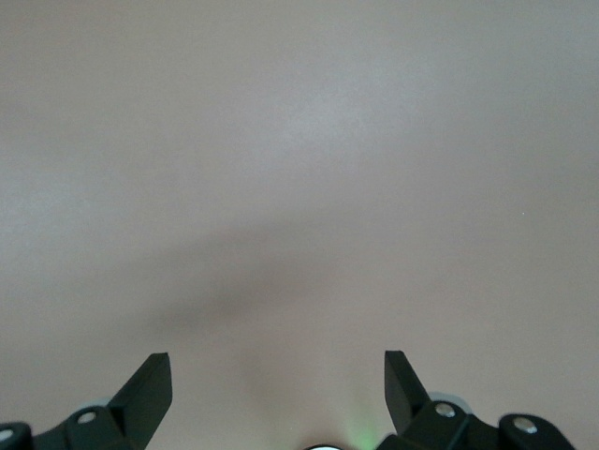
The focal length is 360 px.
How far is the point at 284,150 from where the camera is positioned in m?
0.616

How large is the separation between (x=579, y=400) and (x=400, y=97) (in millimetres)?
675

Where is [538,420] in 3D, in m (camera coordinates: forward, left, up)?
(0.096, -0.064, -0.052)

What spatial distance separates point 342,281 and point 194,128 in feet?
1.204

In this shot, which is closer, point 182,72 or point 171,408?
point 182,72

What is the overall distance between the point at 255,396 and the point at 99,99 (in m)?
0.592

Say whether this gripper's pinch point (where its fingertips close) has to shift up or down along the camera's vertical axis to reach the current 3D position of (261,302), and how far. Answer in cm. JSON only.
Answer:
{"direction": "down", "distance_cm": 7.7}

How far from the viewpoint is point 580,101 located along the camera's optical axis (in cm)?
60.8

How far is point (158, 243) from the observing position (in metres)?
0.634

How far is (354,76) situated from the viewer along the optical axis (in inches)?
23.51

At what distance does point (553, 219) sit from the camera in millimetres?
640

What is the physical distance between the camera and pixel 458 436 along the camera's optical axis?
94 mm

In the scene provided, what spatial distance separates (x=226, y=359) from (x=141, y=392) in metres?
0.585

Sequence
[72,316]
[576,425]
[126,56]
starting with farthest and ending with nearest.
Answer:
[576,425]
[72,316]
[126,56]

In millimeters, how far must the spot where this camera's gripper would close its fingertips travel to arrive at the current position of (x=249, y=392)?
582

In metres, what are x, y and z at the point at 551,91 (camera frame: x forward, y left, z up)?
(0.605, -0.422, 0.228)

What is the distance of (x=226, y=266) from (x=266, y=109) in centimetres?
28.0

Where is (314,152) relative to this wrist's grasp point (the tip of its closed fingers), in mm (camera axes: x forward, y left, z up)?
(453, -32, 186)

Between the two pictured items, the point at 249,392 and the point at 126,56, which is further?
the point at 249,392

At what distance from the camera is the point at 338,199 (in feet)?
2.061

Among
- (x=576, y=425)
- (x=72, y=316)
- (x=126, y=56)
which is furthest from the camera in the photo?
(x=576, y=425)

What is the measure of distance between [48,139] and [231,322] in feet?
1.449

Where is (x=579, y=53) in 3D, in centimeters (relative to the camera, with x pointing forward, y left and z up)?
(59.6, -46.1, 28.6)

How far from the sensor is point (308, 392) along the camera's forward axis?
0.683 meters

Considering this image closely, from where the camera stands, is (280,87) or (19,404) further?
(19,404)

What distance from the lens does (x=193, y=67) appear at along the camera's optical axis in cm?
59.1

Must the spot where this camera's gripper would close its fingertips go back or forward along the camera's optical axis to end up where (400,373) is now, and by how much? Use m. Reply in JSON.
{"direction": "back", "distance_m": 0.036}
